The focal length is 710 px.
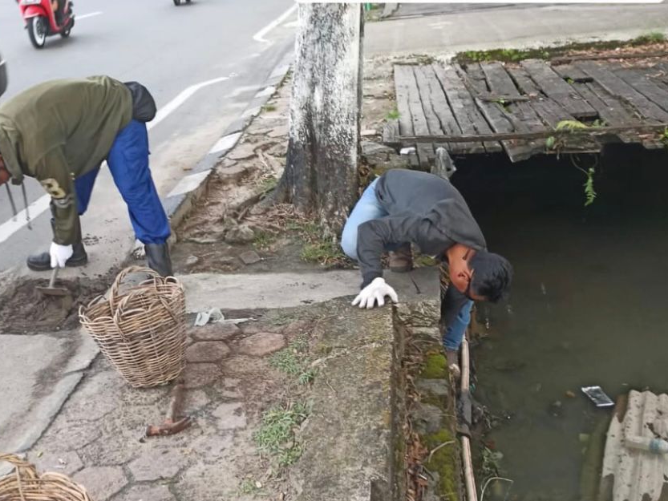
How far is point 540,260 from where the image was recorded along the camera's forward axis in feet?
21.5

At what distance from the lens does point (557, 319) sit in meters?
5.59

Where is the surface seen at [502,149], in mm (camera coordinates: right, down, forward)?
(1256, -755, 5335)

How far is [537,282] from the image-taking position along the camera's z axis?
6142 millimetres

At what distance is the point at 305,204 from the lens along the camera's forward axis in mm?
4907

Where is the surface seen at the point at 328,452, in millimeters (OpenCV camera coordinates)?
(-22, 771, 2708)

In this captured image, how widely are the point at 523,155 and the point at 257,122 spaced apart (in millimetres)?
3109

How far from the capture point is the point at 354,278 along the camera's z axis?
4150 millimetres

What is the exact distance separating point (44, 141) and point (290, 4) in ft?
49.1

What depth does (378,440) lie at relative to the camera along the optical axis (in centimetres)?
273

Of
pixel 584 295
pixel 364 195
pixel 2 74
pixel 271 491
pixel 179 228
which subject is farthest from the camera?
pixel 2 74

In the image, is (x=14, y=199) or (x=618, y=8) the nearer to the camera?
(x=14, y=199)

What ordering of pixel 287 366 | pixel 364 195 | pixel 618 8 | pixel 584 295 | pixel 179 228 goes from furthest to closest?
pixel 618 8 → pixel 584 295 → pixel 179 228 → pixel 364 195 → pixel 287 366

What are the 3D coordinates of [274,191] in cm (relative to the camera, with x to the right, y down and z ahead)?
(-44, -44, 522)

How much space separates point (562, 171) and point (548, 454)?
15.7 feet

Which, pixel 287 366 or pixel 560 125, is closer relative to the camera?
pixel 287 366

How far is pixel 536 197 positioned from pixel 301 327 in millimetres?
4941

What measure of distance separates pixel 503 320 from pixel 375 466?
3200 millimetres

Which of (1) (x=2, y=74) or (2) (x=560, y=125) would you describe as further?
(1) (x=2, y=74)

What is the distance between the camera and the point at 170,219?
4826mm

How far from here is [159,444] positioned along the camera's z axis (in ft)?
9.57

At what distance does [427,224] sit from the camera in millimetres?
3356

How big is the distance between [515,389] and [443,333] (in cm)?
91
